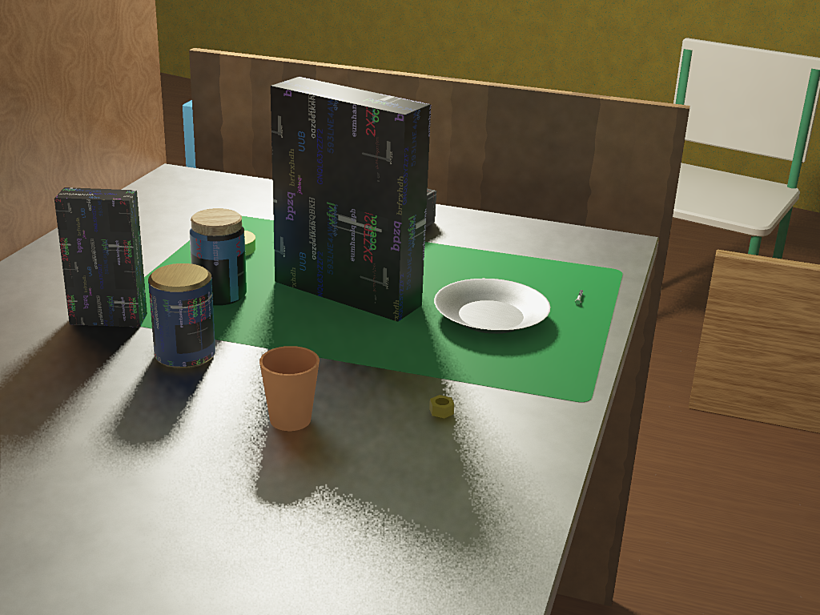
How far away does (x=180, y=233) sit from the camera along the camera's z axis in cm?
166.1

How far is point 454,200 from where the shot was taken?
6.394 feet

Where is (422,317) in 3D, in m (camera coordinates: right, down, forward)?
(0.017, 0.013, 1.432)

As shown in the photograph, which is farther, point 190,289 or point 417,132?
point 417,132

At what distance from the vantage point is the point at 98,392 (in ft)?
4.044

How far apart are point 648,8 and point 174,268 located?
3573mm

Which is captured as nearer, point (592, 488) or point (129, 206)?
point (129, 206)

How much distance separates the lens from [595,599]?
223.0cm

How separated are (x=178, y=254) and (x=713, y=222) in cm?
184.5

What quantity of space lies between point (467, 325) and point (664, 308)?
226.4 centimetres

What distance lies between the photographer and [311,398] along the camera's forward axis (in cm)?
116.9

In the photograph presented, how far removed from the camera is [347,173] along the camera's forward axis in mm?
1372

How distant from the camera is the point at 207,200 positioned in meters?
1.791

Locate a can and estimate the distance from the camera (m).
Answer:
(182, 315), 1.253 m

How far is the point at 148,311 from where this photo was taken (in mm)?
1420

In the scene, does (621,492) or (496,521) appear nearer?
(496,521)

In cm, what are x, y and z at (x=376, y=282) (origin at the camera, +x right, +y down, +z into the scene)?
(-4.4, -3.3, 141.1)

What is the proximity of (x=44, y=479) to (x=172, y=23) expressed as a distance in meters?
5.087

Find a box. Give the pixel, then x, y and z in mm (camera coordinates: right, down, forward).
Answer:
(102,256), at (-385, -64, 1333)
